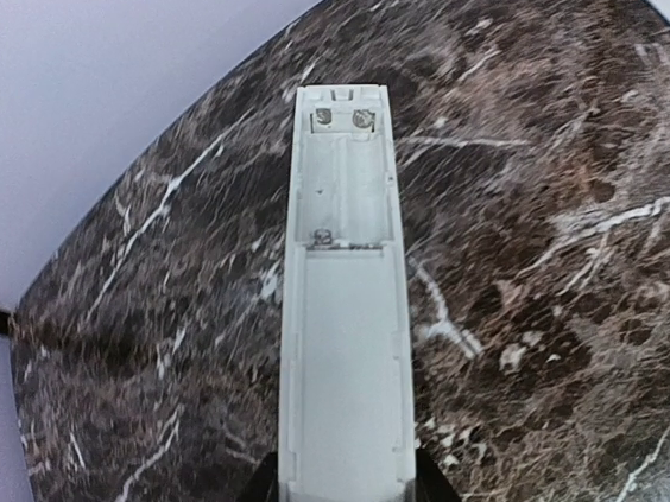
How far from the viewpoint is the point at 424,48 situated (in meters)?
0.295

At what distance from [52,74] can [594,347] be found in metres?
0.496

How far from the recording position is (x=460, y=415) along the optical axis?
0.196 meters

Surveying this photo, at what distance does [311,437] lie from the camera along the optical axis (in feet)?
0.256

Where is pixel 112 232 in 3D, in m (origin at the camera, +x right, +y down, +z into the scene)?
(-0.232, -0.020, 0.382)

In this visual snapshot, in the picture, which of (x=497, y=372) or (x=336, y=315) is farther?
(x=497, y=372)

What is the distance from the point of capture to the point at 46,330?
0.386m

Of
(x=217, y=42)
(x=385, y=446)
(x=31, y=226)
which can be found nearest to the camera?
(x=385, y=446)

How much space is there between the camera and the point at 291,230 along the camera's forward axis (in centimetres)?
10.0

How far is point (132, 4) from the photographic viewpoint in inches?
12.28

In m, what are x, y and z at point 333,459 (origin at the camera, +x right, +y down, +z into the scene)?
(0.000, 0.043, 0.076)

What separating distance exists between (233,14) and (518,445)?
448mm

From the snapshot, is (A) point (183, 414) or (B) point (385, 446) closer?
(B) point (385, 446)

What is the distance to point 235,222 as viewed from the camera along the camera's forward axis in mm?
309

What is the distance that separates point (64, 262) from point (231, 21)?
33.4 centimetres

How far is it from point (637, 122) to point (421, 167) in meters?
0.152

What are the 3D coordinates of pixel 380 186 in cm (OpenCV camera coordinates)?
(1.2, -1.7, 10.6)

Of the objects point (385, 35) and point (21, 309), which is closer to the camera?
point (385, 35)

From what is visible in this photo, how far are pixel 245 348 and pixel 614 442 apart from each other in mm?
231

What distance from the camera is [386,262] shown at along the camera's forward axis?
95 millimetres

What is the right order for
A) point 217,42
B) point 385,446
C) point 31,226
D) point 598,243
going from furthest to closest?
point 31,226 > point 217,42 > point 598,243 > point 385,446

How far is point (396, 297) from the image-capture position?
9.1 centimetres

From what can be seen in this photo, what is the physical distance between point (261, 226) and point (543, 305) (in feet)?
0.650
